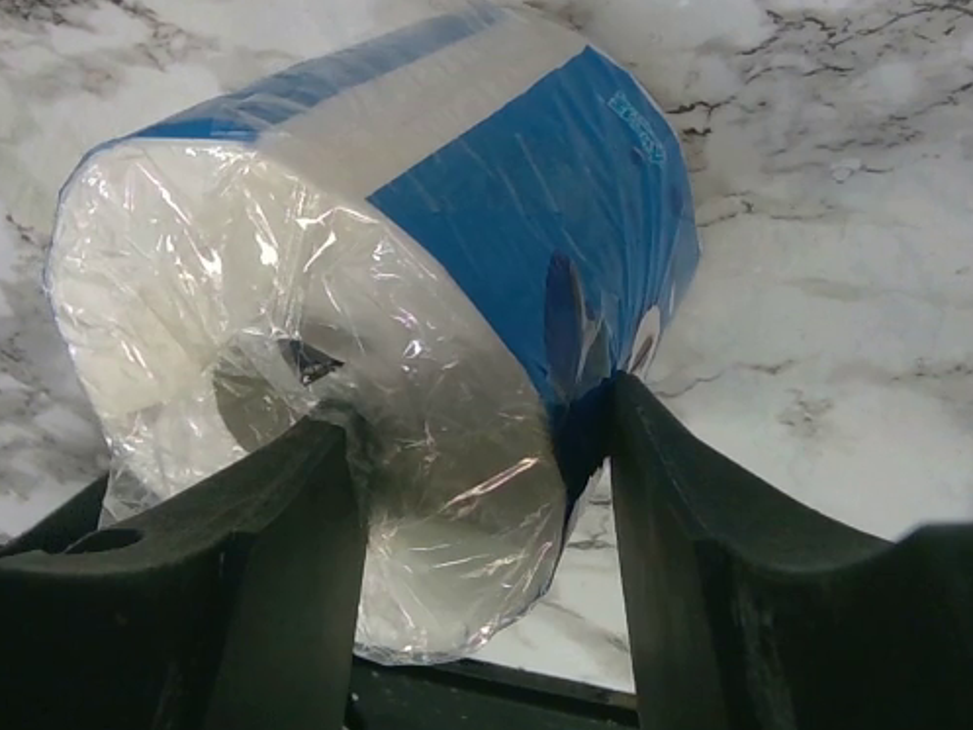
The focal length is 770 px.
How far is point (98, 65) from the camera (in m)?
0.266
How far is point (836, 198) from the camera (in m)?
0.194
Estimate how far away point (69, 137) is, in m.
0.288
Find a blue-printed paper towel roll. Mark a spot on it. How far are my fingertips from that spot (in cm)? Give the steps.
Where the fingertips would meet: at (496, 395), depth ≈ 14.9 cm
Blue-printed paper towel roll: at (429, 229), depth ≈ 11.1 cm
Ahead = object depth - fingertip depth = 11.1 - 14.9 = -3.8 cm
Right of the fingertips ≈ -0.8 cm
Down from the fingertips ≈ -2.9 cm
Total distance = √(ahead² + right² + down²) = √((-3.8)² + (-0.8)² + (-2.9)²) = 4.8 cm
